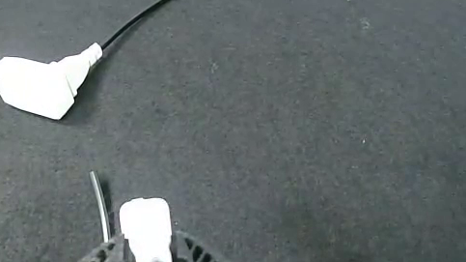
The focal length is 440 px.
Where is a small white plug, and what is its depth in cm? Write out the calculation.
Position in the image: (41, 89)
Edges: (44, 63), (53, 118)
Apparent size = sqrt((53 - 44)^2 + (118 - 63)^2) = 56 px
Real size: about 3.4 cm
Distance = focal length * real size / apparent size = 440 * 3.4 / 56 = 26.7 cm
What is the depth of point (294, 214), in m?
0.221
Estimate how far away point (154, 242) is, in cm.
12.0
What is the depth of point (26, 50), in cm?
32.2
